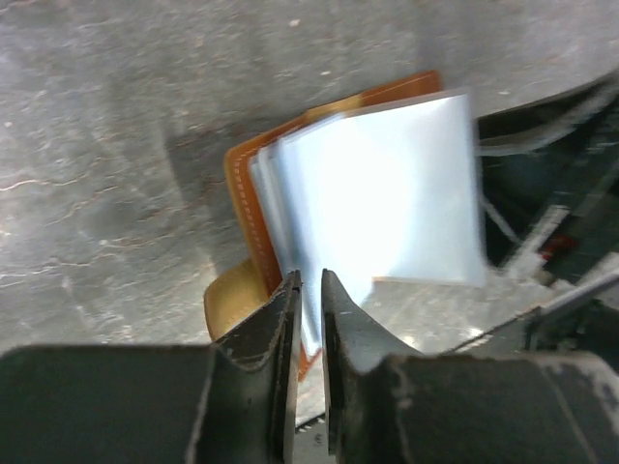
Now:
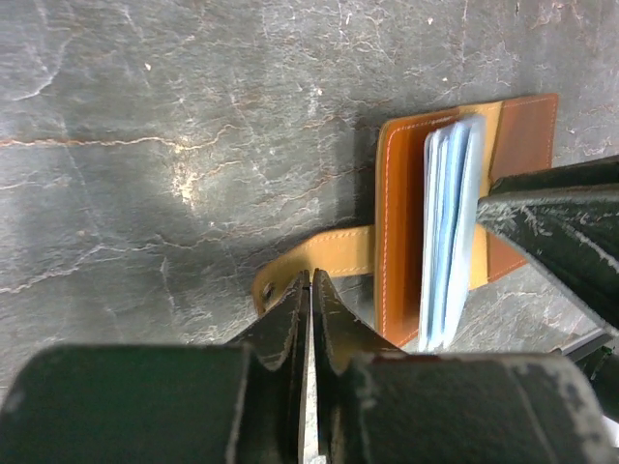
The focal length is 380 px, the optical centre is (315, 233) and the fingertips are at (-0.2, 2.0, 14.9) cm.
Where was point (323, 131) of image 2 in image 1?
[196, 146]
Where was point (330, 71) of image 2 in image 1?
[192, 91]
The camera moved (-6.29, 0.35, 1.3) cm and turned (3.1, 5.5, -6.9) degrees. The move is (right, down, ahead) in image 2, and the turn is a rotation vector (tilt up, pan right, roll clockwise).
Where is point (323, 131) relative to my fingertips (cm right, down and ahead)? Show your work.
Same point in image 1: (196, 146)
Lens distortion: small
Corrected for the turn = (196, 146) rotated by (-3.1, -5.5, 6.9) degrees = (167, 149)
Parallax in x = 167 - 323 = -156 px
Pixels from centre = 167 - 315 = -148 px
Depth = (focal length * move right - pixels from centre * move ahead) / parallax = (380 * (-6.29) - (-148) * 1.3) / (-156) = (-2390.2 - (-192.4)) / (-156) = -2197.8 / (-156) = 14.1 cm
Right of the camera = (x - centre x) * depth / focal length = (323 - 315) * 14.1 / 380 = 0.3 cm
Down from the camera = (y - centre y) * depth / focal length = (131 - 233) * 14.1 / 380 = -3.8 cm
From the fingertips = (right, down, depth) - fingertips = (0.3, -3.8, 14.1) - (-0.2, 2.0, 14.9) = (0.5, -5.8, -0.8) cm
Would the fingertips close on that exact spot? no
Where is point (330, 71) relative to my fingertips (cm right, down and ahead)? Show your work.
Same point in image 1: (192, 91)
Lens distortion: small
Corrected for the turn = (192, 91) rotated by (-3.1, -5.5, 6.9) degrees = (171, 94)
Parallax in x = 171 - 330 = -159 px
Pixels from centre = 171 - 315 = -144 px
Depth = (focal length * move right - pixels from centre * move ahead) / parallax = (380 * (-6.29) - (-144) * 1.3) / (-159) = (-2390.2 - (-187.2)) / (-159) = -2203 / (-159) = 13.9 cm
Right of the camera = (x - centre x) * depth / focal length = (330 - 315) * 13.9 / 380 = 0.5 cm
Down from the camera = (y - centre y) * depth / focal length = (71 - 233) * 13.9 / 380 = -5.9 cm
From the fingertips = (right, down, depth) - fingertips = (0.5, -5.9, 13.9) - (-0.2, 2.0, 14.9) = (0.7, -7.9, -1.0) cm
Would the fingertips close on that exact spot? no
